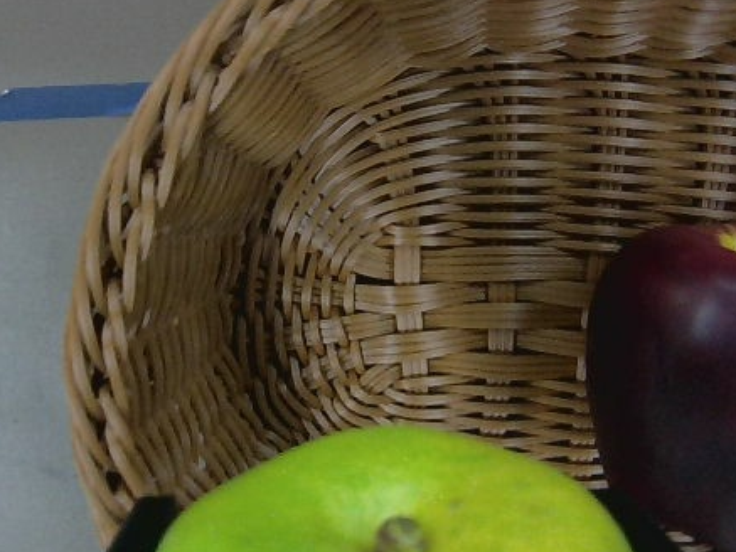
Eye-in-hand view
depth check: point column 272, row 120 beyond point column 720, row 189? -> No
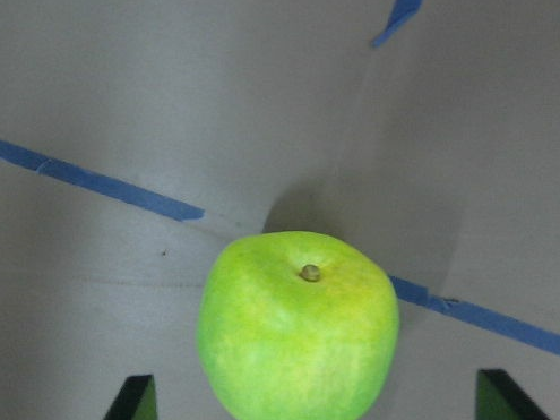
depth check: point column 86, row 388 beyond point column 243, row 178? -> Yes
